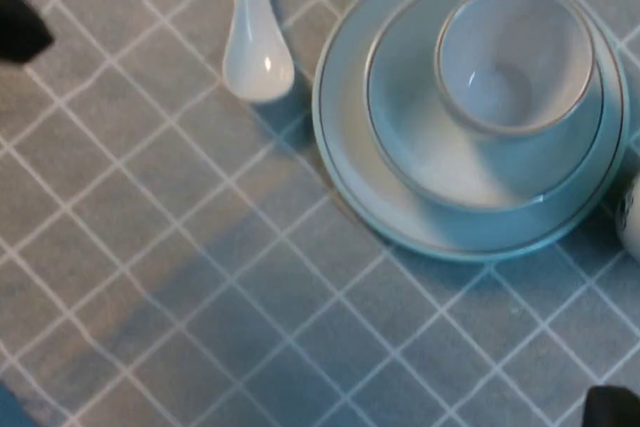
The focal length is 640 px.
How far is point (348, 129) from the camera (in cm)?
36.6
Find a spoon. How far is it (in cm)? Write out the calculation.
Pixel: (260, 71)
Edge pixels: (225, 51), (289, 51)
Apparent span = 289 − 225 = 64 px
True span ≈ 3.6 cm
Distance = focal length × true span ÷ apparent span = 640 × 3.6 ÷ 64 = 36.0 cm
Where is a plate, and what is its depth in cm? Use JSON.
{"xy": [451, 234], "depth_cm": 36.9}
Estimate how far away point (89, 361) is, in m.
0.366
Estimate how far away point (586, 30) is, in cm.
29.3
